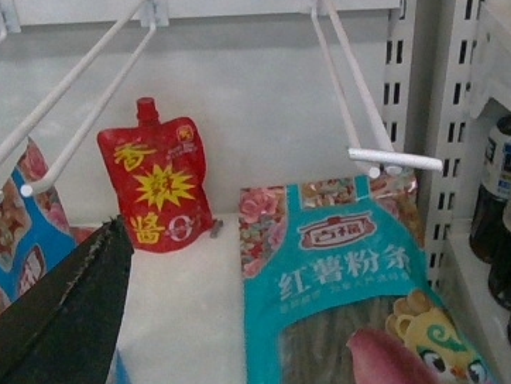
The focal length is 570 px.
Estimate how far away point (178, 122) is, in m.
0.546
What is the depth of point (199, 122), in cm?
59.1
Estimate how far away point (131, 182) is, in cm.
55.5
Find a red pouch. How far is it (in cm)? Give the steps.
Position in the image: (153, 158)
Endpoints: (115, 188), (204, 159)
Size in pixels = sqrt((204 - 115)**2 + (188 - 159)**2) = 94 px
Actual size ~ 9.0 cm
Distance = focal length * actual size / size in pixels = 570 * 9.0 / 94 = 54.6 cm
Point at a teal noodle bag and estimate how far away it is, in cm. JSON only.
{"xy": [357, 356], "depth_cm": 42.8}
